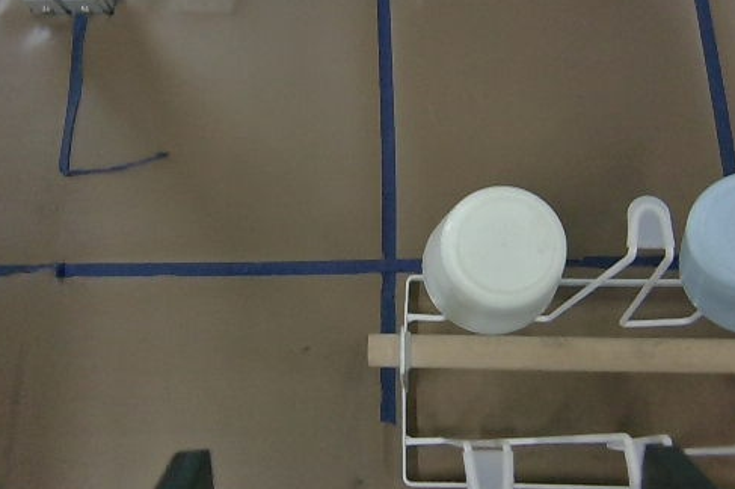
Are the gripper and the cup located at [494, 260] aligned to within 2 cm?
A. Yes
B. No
B. No
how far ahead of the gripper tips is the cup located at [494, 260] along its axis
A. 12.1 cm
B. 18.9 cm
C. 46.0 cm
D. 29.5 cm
B. 18.9 cm
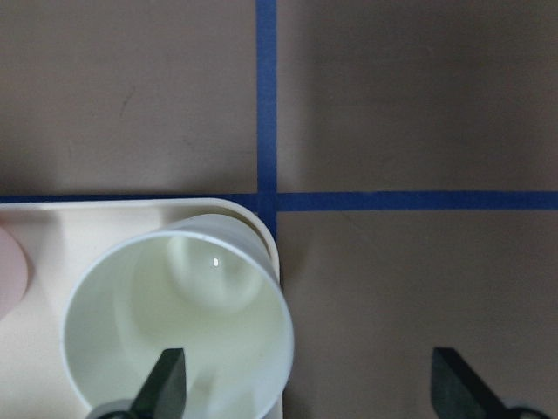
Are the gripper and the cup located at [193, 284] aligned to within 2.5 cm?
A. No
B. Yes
A. No
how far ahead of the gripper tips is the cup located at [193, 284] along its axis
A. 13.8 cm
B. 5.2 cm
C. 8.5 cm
B. 5.2 cm
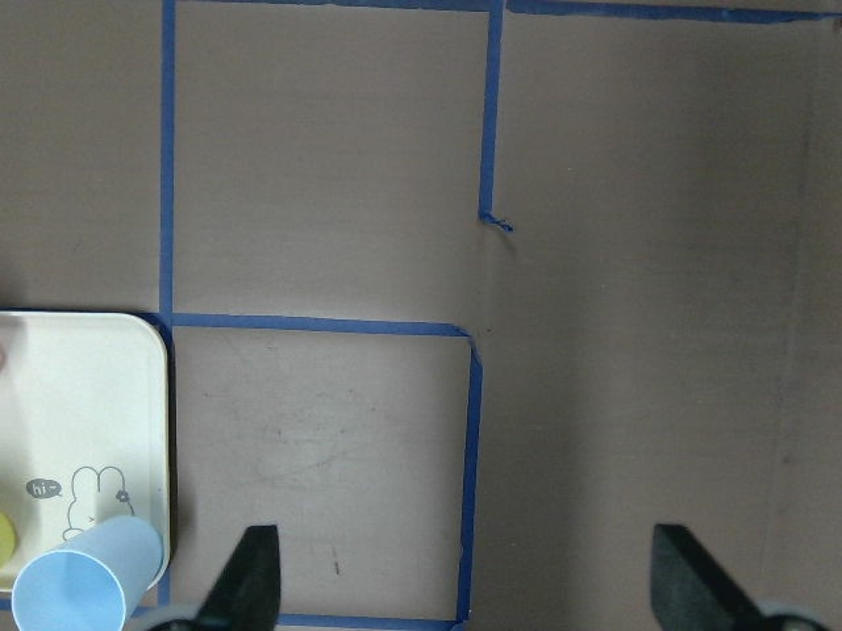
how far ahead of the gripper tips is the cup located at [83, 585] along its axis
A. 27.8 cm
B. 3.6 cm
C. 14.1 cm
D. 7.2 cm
A. 27.8 cm
